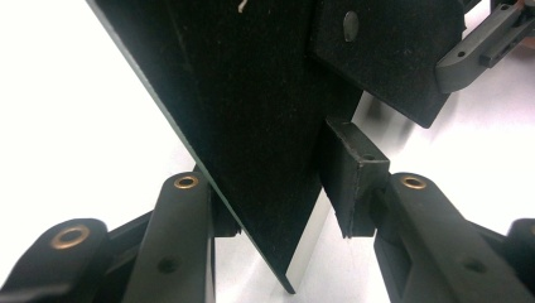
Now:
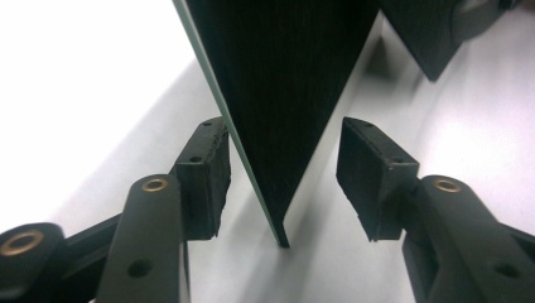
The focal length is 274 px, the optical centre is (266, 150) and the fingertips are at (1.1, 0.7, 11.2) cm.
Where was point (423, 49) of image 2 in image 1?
[406, 100]
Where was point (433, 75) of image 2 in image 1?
[423, 121]
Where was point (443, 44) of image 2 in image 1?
[432, 95]
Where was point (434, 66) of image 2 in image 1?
[424, 113]
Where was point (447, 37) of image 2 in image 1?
[434, 88]
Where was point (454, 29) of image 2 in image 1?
[440, 82]
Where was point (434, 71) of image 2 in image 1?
[424, 118]
